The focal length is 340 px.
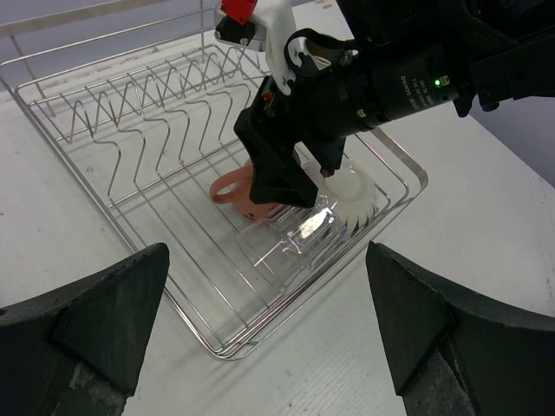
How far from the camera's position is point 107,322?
9.6 cm

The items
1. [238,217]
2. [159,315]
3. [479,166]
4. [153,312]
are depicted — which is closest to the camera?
[153,312]

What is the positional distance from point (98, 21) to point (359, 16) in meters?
0.425

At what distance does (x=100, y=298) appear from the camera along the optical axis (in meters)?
0.092

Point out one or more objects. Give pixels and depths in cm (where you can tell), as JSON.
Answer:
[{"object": "white cup", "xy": [355, 195], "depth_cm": 38.9}, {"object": "small clear glass", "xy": [299, 234]}]

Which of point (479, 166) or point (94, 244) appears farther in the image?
point (479, 166)

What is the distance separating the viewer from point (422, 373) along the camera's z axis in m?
0.096

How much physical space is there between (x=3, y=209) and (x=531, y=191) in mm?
787

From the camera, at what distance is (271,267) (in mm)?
392

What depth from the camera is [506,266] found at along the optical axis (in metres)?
0.501

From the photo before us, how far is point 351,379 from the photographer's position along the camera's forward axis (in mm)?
366

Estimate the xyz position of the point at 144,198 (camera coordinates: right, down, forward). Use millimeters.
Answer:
(-165, -14, 402)

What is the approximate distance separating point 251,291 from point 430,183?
346 millimetres

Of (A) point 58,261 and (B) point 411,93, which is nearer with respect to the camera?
(B) point 411,93

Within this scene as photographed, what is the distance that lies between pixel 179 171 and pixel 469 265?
0.426 metres

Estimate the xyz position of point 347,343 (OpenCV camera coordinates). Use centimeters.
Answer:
(7.3, 15.2, 38.4)

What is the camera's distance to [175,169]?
17.02 inches

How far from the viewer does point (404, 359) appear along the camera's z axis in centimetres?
10.6
